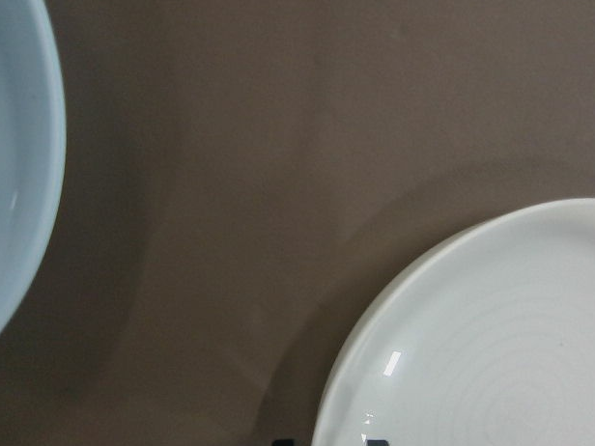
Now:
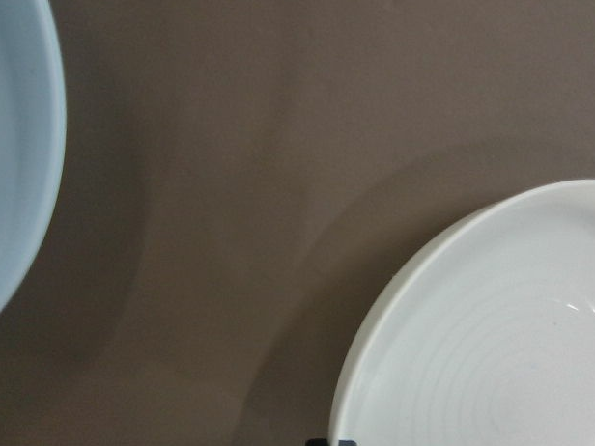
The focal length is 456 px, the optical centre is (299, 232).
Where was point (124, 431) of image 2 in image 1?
out of view
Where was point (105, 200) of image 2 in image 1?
[104, 236]
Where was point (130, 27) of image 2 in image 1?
[138, 60]
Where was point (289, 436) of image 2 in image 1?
out of view
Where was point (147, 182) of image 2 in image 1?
[148, 219]
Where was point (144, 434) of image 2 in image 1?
out of view
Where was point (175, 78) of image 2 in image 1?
[182, 113]
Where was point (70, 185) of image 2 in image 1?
[68, 220]
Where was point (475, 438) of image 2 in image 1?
out of view
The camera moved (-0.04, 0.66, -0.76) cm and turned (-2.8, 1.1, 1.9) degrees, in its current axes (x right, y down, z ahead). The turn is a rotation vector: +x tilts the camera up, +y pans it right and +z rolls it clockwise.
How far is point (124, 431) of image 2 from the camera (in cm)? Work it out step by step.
Match in image 1: out of view, so can't triangulate
Estimated depth ≈ 16.5 cm
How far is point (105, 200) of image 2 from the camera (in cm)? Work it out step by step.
Match in image 1: (104, 236)
Lens distortion: small
With the camera's turn undone = (104, 236) rotated by (2.8, -1.1, -1.9) degrees = (93, 220)
Shift in y = 220 − 200 = 20 px
Pixels from centre = 220 − 232 = -12 px
Depth = (focal length × move down − pixels from centre × move ahead) / shift = (456 × 0.66 − (-12) × (-0.76)) / 20 = (300.96 − 9.12) / 20 = 291.84 / 20 = 14.6 cm
